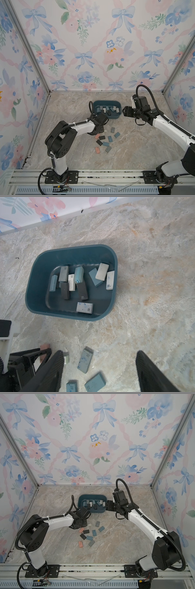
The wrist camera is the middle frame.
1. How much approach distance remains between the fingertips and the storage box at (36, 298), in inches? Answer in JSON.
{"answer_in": 8.4}
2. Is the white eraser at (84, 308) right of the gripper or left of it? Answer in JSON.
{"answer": "left"}
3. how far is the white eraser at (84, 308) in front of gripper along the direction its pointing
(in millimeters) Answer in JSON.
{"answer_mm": 179}
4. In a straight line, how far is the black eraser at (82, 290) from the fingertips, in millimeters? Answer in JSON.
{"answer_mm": 211}
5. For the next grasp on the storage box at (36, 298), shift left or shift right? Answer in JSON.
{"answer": "left"}
